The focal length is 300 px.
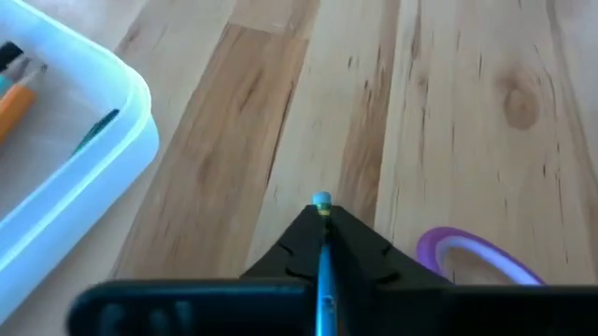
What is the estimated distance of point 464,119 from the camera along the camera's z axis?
0.117m

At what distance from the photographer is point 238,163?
0.104 metres

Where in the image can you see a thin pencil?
(323, 271)

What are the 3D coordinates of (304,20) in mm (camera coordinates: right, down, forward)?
(1, -65, 130)

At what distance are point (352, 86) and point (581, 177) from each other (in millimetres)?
92

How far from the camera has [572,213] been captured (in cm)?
10.7

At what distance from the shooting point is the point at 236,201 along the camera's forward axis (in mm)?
98

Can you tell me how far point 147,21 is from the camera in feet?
0.405

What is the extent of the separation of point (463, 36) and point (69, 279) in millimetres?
171

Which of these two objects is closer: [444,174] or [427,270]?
[427,270]

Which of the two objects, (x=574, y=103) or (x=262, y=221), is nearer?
(x=262, y=221)

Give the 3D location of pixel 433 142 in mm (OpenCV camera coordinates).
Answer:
(50, -11, 114)

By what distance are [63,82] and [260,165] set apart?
2.95 inches

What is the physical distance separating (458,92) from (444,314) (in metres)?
0.108

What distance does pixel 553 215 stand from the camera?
0.353 ft

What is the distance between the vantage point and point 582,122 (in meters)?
0.119

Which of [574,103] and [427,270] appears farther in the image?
[574,103]

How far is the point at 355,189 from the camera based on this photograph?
10.5cm
